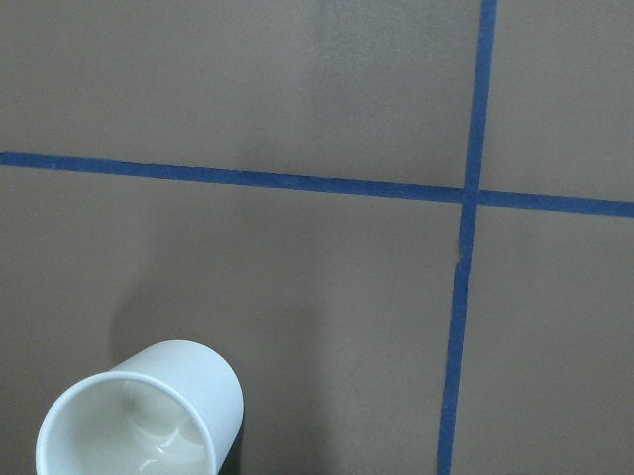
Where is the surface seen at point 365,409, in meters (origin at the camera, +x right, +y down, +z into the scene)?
(0.032, 0.120, 0.317)

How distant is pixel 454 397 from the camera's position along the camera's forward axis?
12.30 inches

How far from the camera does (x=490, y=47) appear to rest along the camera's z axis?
303 millimetres

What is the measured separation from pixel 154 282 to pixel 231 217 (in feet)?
0.237

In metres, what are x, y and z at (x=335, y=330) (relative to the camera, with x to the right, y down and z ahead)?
(0.012, 0.065, 0.316)

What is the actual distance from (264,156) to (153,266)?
11.0 cm

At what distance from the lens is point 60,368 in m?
0.330

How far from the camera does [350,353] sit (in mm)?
316

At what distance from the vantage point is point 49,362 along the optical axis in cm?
33.0

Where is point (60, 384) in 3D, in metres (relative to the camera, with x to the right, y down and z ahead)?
(-0.186, 0.108, 0.331)

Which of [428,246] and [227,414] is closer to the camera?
[227,414]

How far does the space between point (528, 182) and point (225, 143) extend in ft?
0.676

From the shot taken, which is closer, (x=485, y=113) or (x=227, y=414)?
(x=227, y=414)

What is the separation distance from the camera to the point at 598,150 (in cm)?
30.1

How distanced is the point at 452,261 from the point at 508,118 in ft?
0.335

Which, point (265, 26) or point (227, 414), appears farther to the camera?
point (265, 26)

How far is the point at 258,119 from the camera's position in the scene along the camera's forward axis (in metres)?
0.314

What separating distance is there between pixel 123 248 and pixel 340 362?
0.565ft

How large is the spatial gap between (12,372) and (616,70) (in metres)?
0.468

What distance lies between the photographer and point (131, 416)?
1.052 feet

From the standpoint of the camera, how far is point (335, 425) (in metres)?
0.319
